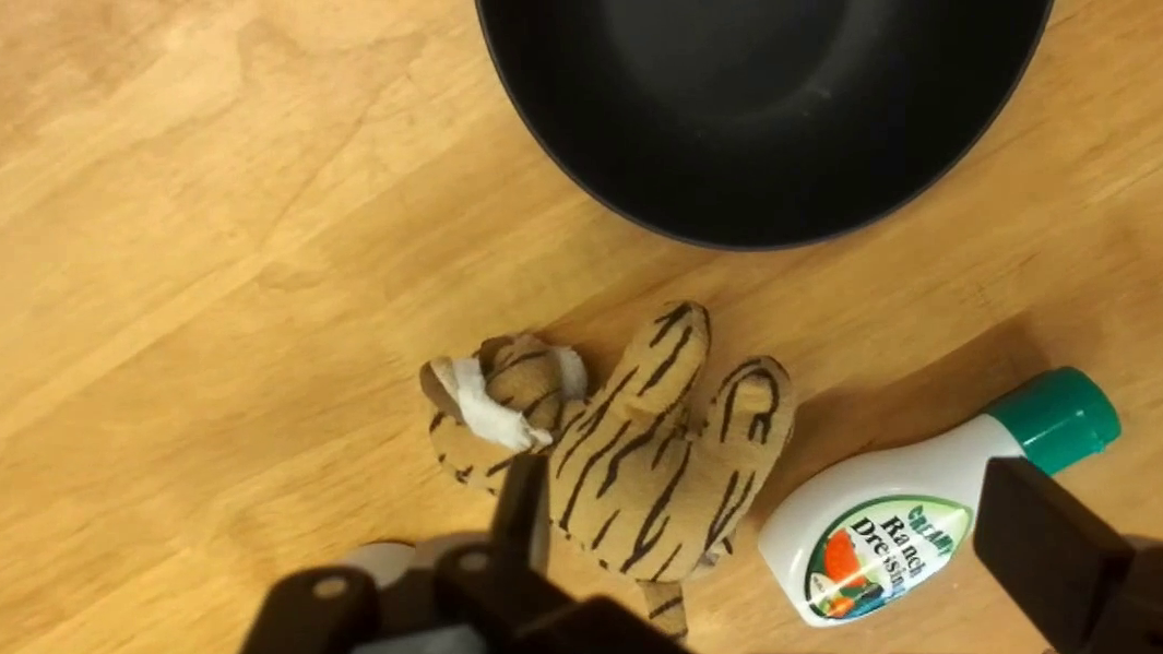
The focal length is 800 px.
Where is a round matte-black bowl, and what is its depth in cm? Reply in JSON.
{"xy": [751, 121], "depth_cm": 29.7}
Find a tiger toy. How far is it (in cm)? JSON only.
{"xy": [659, 476], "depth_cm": 26.8}
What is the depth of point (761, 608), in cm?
37.4
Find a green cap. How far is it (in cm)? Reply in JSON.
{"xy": [1057, 413], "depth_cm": 31.1}
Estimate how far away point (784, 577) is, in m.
0.33
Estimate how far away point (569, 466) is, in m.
0.28
